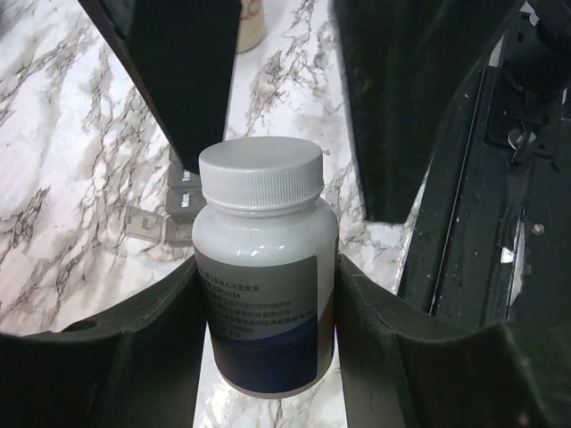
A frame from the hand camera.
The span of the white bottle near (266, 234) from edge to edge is 1.7 inches.
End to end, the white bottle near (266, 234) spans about 3.6 inches.
